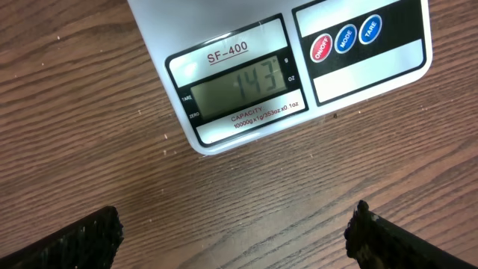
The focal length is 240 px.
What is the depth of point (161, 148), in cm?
16.1
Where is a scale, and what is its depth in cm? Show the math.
Location: (266, 63)
Edge pixels: (160, 77), (420, 77)
Apparent span = 420 - 160 = 260 px
Real span: about 15.2 cm
Distance from the camera = focal length * real span / apparent span = 240 * 15.2 / 260 = 14.0 cm
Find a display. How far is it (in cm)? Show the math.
Location: (222, 94)
Edge pixels: (197, 104), (281, 72)
Apparent span = sqrt((281 - 197)^2 + (104 - 72)^2) = 90 px
Real span: about 5.1 cm
Distance from the camera = focal length * real span / apparent span = 240 * 5.1 / 90 = 13.6 cm
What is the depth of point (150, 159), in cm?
16.3
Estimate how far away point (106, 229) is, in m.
0.086
